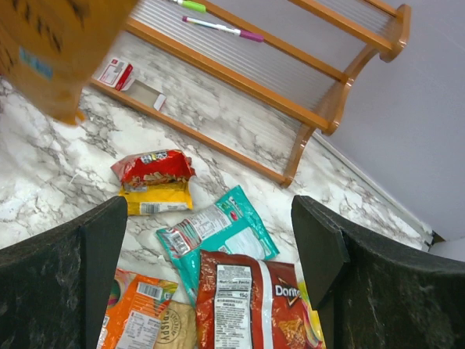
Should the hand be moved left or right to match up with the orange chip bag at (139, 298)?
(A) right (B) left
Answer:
(B)
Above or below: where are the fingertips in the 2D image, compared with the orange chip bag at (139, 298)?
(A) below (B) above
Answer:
(B)
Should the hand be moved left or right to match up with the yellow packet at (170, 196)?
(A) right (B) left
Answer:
(B)
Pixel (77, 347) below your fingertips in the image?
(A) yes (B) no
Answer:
(A)
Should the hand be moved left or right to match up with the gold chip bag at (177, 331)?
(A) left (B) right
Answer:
(A)
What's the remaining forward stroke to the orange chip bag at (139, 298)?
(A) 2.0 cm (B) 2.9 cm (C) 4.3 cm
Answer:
(C)
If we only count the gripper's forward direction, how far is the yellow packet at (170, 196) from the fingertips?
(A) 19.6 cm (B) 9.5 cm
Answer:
(A)
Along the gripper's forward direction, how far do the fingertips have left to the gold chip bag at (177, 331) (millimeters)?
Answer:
13 mm
